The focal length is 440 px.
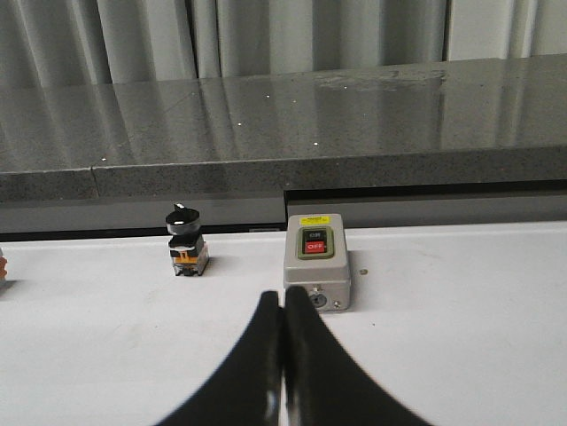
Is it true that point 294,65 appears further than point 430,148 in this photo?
Yes

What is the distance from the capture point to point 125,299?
17.16 inches

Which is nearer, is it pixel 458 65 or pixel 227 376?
pixel 227 376

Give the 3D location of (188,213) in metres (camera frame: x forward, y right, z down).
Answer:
(0.447, -0.094, 0.011)

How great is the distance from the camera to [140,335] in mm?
386

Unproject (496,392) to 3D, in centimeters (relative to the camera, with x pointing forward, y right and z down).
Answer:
(30.4, 14.9, 13.1)

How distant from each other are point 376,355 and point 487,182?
9.78 inches

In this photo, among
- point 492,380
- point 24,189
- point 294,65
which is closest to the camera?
point 492,380

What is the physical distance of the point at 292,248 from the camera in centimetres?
40.3

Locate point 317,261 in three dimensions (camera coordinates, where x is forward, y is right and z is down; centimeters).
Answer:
(38.1, 3.2, 5.1)

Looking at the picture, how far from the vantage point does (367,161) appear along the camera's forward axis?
1.572 feet

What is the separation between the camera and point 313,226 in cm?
43.1

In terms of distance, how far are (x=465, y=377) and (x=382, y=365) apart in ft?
0.19

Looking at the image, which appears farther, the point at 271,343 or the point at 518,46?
the point at 518,46

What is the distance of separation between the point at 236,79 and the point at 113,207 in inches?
22.51

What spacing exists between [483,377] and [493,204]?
24.4cm

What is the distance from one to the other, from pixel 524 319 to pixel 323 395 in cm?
36.3

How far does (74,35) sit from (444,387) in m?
1.10

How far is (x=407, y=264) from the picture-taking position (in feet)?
1.47

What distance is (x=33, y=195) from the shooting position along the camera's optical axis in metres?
0.53

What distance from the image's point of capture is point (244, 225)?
542 millimetres

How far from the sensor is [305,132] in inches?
22.90

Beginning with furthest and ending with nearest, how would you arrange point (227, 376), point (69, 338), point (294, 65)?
point (294, 65) > point (69, 338) > point (227, 376)
